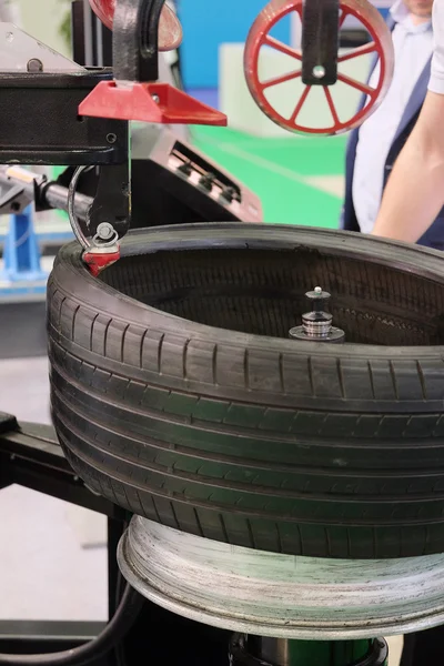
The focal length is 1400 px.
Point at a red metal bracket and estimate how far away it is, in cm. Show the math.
Pixel: (149, 104)
Edge pixels: (86, 98), (225, 115)
Size in pixels = √((225 - 86)² + (115 - 98)²) = 140 px
Physical size ≈ 17.5 cm
Depth = focal length · physical size / size in pixels = 1400 · 17.5 / 140 = 175.0 cm
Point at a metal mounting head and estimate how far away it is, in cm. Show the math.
Pixel: (318, 321)
Edge pixels: (316, 286), (319, 341)
Size in pixels = √((319 - 316)² + (341 - 286)²) = 55 px
Physical size ≈ 8.2 cm
Depth = focal length · physical size / size in pixels = 1400 · 8.2 / 55 = 208.7 cm
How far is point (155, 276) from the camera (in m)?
2.326
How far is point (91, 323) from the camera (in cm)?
190.3
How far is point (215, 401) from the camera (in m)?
1.768
